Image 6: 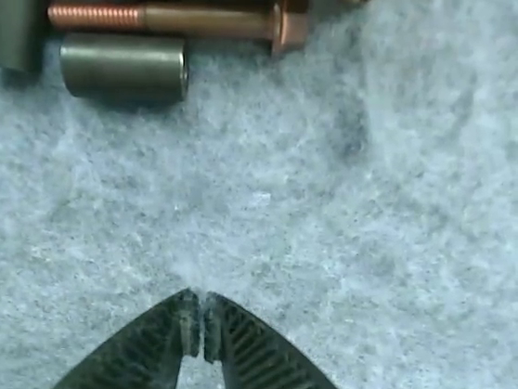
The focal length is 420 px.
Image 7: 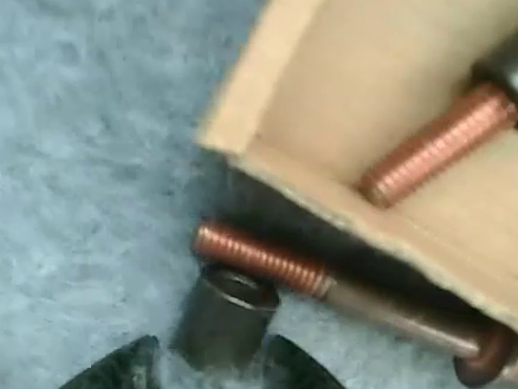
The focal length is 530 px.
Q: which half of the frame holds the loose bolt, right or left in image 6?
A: left
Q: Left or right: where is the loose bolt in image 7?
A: right
